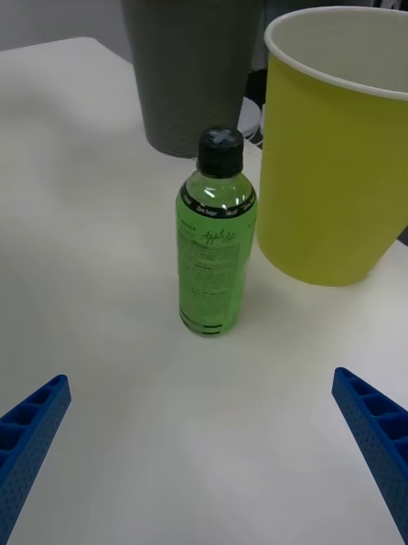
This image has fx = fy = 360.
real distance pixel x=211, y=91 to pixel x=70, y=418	444 mm.
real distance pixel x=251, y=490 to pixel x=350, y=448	94 mm.
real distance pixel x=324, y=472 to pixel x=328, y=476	5 mm.
